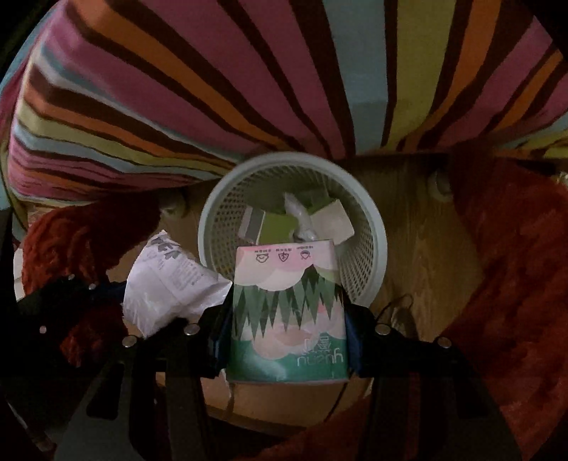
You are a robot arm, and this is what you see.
The actual distance between the spot at (254,363) and the spot at (410,324) is close to 502 millimetres.
The spot at (254,363) appears at a camera distance of 89 millimetres.
The camera's distance to the spot at (216,405) is greater than its distance to the spot at (388,333) by 596 millimetres.
The distance from the camera to the spot at (410,324) exceeds that to the spot at (333,337) by 349 millimetres.
From the lens, the spot at (267,391) is about 585 millimetres away.
In this image, the depth of the spot at (439,222) is roughly 401 millimetres.
